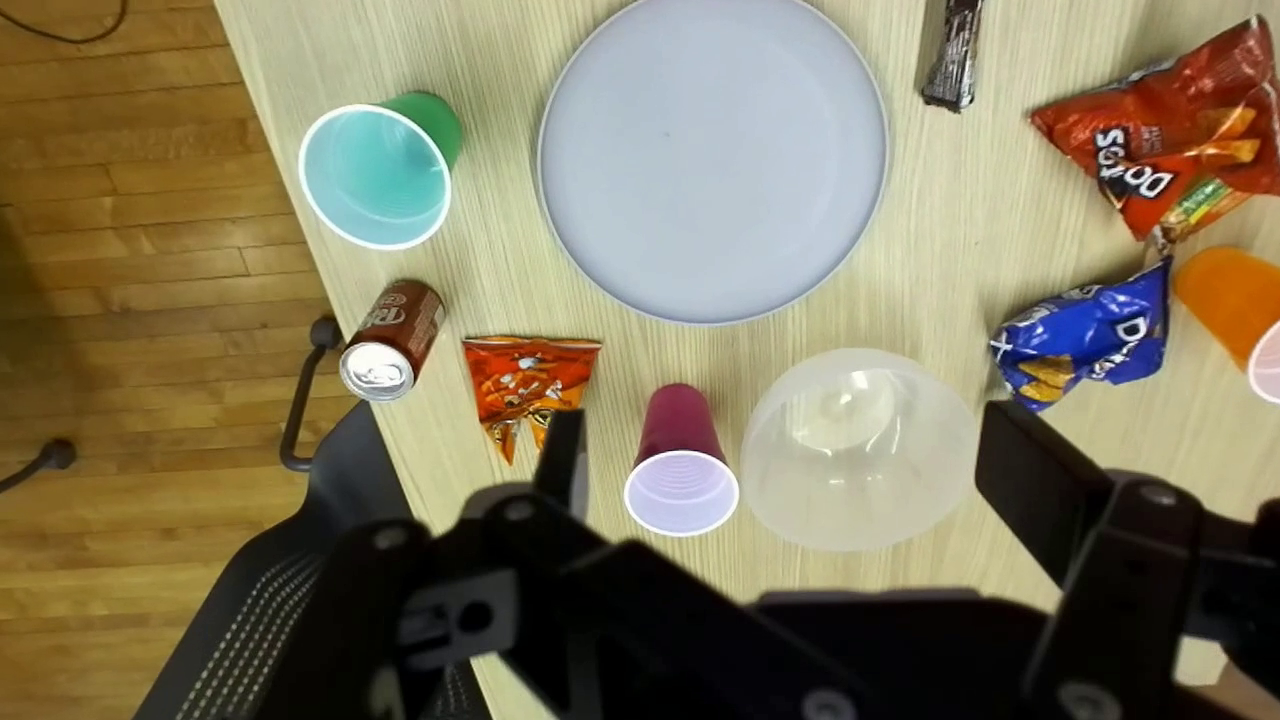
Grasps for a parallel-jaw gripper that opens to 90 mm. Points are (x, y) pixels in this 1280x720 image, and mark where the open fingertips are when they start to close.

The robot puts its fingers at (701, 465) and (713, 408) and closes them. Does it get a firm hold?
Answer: Yes

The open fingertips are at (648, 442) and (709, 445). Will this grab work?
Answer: No

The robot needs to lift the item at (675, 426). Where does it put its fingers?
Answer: [[625, 437], [732, 443]]

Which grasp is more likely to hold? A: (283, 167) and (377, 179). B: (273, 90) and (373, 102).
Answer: A

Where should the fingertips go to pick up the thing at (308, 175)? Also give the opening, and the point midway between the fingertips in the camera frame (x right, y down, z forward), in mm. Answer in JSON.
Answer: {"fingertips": [[410, 156], [486, 152]], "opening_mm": 50, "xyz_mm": [-129, -128, 474]}

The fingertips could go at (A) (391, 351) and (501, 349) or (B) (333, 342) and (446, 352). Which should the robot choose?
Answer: B

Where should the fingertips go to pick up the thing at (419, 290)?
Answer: [[342, 327], [434, 373]]

